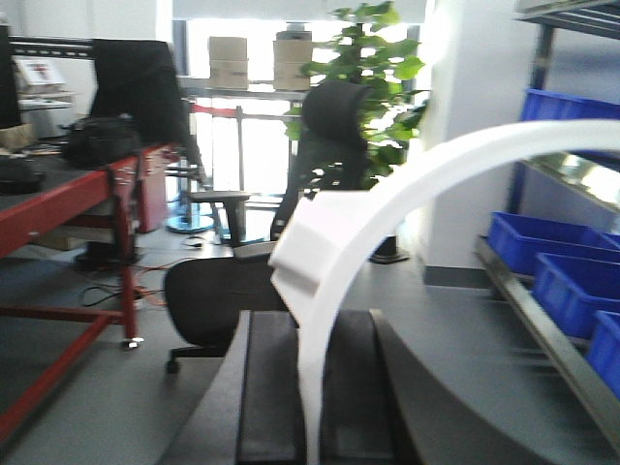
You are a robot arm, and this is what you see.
Input: I'd like the distance from the camera to the socketed PVC pipe near column 407, row 185.
a. 0.17 m b. 0.08 m
Output: b
Input: Is the spot at pixel column 517, row 42 less than 4 m away from where the picture was taken?
a. Yes b. No
Output: a
Input: How far off is the spot at pixel column 605, row 301 from the spot at pixel column 134, row 141?
a. 1.72 m b. 1.20 m
Output: a
Input: Please estimate how far the red workbench near column 68, row 199 lies from the spot at pixel column 298, row 359.
a. 1.57 m b. 3.31 m c. 6.99 m d. 14.77 m
Output: a
Input: Can you tell how far the spot at pixel column 134, row 141 is from the camera?
a. 1.88 m b. 1.18 m c. 3.00 m d. 0.74 m
Output: a
Input: Estimate the distance from the camera to the spot at pixel column 298, row 359.
a. 0.09 m b. 0.04 m c. 0.18 m d. 0.02 m
Output: a
